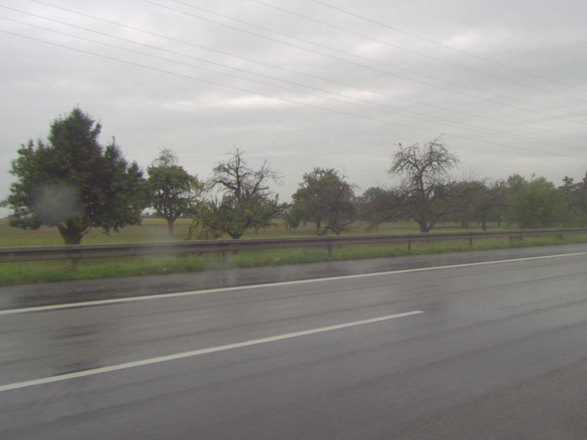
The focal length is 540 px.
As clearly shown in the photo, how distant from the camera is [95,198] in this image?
30.4 metres

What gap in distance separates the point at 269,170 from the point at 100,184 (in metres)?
10.4

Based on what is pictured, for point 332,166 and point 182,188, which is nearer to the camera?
point 182,188

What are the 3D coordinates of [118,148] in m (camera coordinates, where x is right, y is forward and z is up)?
(-9.73, 30.45, 3.85)

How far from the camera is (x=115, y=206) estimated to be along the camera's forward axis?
96.1 ft

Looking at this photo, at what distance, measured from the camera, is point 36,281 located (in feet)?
38.3

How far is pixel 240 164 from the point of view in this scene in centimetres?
3494

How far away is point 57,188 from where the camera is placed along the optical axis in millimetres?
28792

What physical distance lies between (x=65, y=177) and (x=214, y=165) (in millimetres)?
8575

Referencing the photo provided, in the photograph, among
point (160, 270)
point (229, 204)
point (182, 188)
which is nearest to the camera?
point (160, 270)

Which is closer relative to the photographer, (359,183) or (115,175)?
(115,175)

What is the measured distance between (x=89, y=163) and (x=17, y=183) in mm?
4654

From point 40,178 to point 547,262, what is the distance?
25744 mm

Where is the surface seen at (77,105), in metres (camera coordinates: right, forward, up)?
(-11.62, 29.56, 5.96)

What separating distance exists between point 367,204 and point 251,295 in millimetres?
39267

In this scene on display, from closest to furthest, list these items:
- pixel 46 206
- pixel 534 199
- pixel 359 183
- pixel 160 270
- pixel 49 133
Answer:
pixel 160 270
pixel 46 206
pixel 49 133
pixel 359 183
pixel 534 199

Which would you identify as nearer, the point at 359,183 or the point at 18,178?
the point at 18,178

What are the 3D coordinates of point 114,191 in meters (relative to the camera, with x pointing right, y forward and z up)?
(-9.85, 30.20, 1.51)

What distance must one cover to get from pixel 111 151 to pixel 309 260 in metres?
18.2

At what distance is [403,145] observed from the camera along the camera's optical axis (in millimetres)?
46964

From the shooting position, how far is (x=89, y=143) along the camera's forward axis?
98.1 ft

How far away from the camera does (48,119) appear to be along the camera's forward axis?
1181 inches

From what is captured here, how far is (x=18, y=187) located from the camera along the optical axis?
1185 inches
